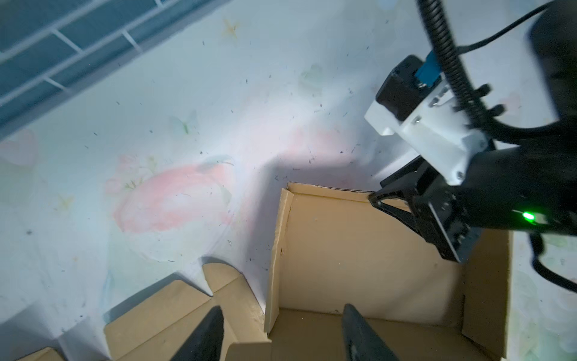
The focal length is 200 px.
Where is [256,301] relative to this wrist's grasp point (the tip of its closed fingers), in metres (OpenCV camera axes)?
(-0.032, 0.085, 0.189)

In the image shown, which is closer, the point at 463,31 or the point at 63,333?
the point at 63,333

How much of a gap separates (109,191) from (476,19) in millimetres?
585

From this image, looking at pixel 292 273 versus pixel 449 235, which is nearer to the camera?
pixel 449 235

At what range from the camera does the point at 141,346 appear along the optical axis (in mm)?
277

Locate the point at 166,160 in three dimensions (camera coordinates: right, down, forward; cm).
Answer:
(-16.3, -4.9, 28.9)

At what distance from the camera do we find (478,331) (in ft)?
0.850

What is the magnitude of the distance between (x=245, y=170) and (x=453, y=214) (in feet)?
0.767

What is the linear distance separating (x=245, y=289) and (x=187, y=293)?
79 mm

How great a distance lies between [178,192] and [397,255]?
32.4 cm

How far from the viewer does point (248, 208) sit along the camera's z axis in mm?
289

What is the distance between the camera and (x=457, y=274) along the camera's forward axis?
0.288 meters

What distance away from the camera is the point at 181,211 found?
28.7cm

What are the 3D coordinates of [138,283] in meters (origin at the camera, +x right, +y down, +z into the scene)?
(-0.200, 0.112, 0.283)

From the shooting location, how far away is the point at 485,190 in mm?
141

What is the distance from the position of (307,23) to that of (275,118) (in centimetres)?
14.2

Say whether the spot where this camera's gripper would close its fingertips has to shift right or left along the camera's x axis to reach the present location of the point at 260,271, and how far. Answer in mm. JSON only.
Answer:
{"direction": "left", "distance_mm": 28}

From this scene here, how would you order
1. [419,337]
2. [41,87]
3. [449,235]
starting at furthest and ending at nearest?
[41,87] > [419,337] > [449,235]

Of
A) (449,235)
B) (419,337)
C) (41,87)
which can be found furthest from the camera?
(41,87)

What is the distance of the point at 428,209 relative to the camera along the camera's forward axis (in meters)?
0.152

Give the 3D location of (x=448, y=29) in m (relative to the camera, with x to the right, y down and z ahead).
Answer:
(0.096, -0.090, 0.116)

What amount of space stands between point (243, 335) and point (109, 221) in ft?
0.792

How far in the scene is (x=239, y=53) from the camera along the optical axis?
296 millimetres

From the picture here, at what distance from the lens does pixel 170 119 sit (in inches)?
11.46

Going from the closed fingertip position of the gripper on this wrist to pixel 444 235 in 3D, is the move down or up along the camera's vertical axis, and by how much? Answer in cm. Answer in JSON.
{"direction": "up", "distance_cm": 2.3}

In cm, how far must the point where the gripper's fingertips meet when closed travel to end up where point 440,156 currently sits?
16.0
